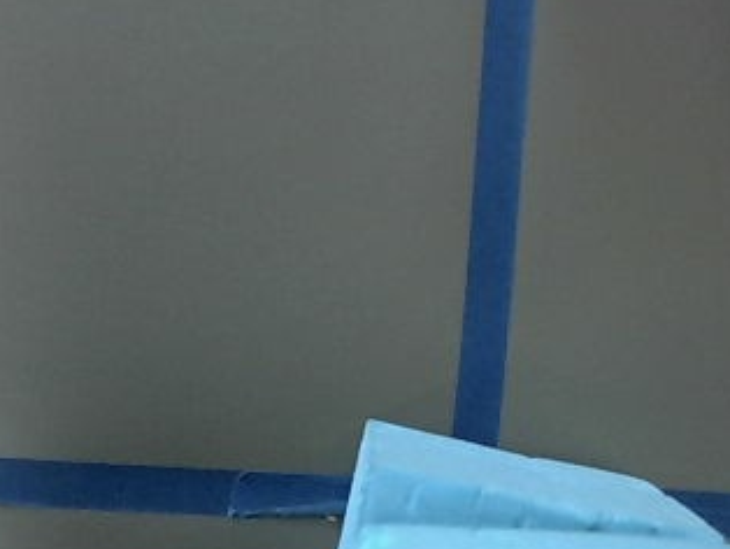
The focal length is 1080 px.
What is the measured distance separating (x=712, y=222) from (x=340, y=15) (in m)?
0.090

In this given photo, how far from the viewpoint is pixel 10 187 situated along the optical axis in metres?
0.233

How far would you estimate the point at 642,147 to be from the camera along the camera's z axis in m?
0.230

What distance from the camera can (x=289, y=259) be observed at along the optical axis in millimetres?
231

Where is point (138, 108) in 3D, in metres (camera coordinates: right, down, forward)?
(-0.047, -0.034, 0.233)

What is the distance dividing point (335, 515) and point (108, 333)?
61 mm

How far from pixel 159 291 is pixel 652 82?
11.3 centimetres

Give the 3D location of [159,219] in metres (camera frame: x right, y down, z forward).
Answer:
(-0.043, -0.011, 0.232)

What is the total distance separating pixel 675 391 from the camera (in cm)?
22.6

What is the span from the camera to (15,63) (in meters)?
0.234

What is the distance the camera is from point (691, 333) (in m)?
0.227

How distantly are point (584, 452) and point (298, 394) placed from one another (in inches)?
2.45

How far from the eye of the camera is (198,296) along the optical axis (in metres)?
0.231

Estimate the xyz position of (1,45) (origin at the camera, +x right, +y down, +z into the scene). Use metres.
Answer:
(-0.074, -0.047, 0.235)

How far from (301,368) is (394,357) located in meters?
0.020

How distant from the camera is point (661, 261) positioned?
0.228 meters

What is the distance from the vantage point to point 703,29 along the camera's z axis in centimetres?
23.1

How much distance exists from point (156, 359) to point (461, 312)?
0.065m
